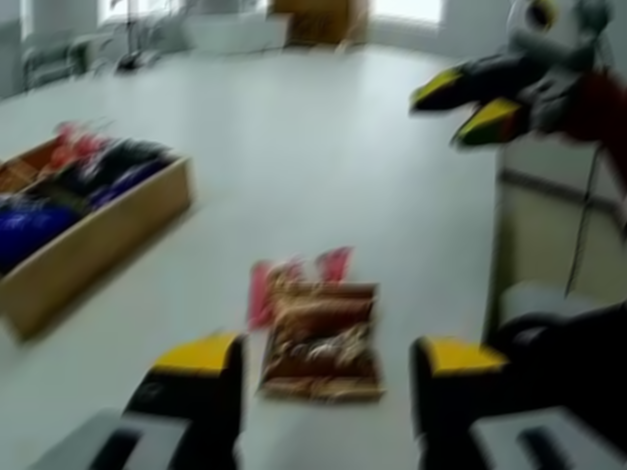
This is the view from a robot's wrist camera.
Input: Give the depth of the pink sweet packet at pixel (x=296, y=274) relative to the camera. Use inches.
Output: 8.5 inches
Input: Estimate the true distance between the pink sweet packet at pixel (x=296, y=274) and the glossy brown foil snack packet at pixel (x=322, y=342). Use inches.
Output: 1.9 inches
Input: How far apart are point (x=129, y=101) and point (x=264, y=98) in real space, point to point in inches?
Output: 11.1 inches
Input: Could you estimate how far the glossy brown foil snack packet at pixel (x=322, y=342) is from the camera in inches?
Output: 7.3 inches
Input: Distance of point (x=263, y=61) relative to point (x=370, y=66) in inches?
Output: 14.0 inches
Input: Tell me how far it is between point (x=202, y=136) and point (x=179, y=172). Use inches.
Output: 7.6 inches
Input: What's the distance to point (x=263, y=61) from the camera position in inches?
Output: 39.2 inches
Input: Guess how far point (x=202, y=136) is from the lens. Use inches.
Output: 17.6 inches
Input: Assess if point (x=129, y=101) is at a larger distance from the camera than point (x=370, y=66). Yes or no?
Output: no
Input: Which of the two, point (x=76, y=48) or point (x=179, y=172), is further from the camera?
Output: point (x=76, y=48)
